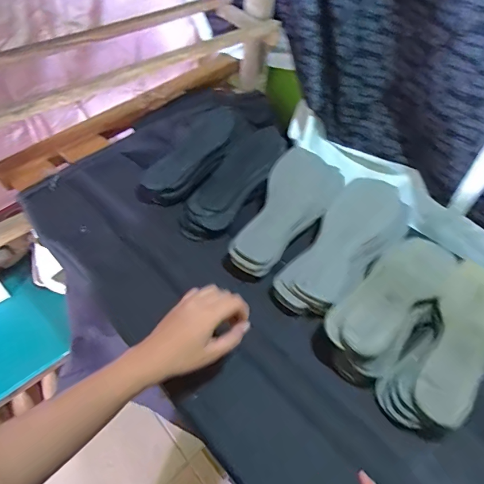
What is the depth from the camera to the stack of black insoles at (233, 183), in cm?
68.8
